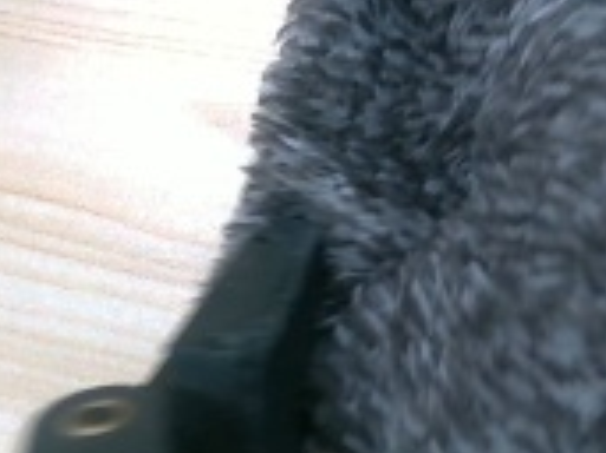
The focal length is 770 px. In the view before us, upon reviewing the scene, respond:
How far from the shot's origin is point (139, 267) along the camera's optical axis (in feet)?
0.41

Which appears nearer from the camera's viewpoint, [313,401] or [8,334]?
[313,401]

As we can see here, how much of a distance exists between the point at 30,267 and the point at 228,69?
4.5cm

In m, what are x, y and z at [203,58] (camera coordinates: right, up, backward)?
(-0.016, 0.029, -0.139)

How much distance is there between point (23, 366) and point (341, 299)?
0.06 m

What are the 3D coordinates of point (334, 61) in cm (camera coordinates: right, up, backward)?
(0.4, 2.0, -9.6)

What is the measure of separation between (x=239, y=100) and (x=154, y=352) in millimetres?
44

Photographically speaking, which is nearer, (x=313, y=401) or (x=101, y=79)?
(x=313, y=401)

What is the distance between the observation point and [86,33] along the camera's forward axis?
147 millimetres

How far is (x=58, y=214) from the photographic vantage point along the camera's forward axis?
0.434 ft

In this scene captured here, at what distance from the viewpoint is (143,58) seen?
0.465 feet

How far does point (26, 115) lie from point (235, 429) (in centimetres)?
9.1

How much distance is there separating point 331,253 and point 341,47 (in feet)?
0.09

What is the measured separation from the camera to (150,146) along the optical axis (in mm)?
134

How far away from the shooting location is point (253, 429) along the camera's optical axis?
0.07 meters

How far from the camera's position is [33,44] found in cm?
14.8

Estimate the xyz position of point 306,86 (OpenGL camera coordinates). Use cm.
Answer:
(0.1, 1.7, -9.7)

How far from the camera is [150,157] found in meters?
0.13

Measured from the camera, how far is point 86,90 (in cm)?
14.1

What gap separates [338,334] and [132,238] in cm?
5.2
